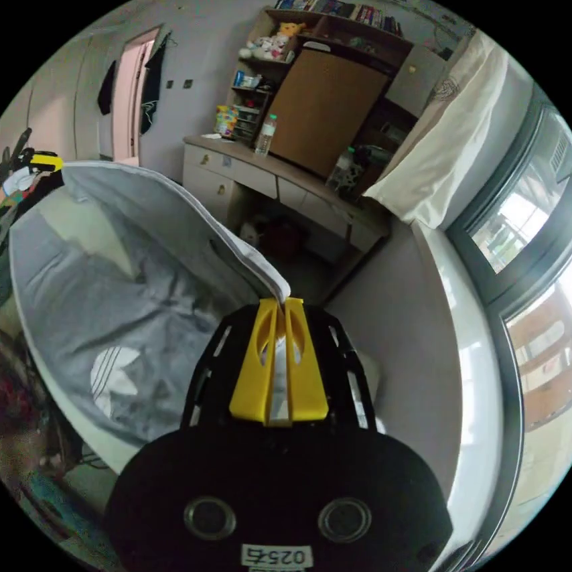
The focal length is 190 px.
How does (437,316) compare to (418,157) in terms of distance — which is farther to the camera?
(418,157)

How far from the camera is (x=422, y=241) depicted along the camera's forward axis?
0.545m

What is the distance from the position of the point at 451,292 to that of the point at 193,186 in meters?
1.546

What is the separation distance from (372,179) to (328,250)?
32.85 inches

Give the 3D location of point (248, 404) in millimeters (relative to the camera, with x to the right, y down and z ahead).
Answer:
(-13, 41, 56)

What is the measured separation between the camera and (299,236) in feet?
5.422

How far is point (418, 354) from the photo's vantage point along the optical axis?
13.31 inches

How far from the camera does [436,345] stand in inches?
11.85

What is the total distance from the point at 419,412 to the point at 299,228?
5.364ft

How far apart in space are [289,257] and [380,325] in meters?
1.171

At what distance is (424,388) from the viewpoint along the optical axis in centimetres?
26.6

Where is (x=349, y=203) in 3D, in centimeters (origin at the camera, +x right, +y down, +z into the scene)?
(34.2, -45.2, 94.4)

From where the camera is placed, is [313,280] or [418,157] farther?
[313,280]

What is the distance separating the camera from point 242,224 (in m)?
1.551

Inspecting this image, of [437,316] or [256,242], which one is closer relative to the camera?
[437,316]

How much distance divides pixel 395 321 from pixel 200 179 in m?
1.391

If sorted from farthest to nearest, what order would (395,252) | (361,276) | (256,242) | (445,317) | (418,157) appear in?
(256,242), (361,276), (395,252), (418,157), (445,317)

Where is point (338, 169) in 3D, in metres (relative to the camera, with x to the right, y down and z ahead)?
(0.283, -0.630, 0.895)

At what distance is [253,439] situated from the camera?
0.138 feet

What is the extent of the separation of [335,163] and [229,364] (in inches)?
46.20

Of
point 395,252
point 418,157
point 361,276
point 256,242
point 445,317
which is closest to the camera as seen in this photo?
point 445,317

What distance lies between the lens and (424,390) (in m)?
0.263

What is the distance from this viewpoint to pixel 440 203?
24.51 inches
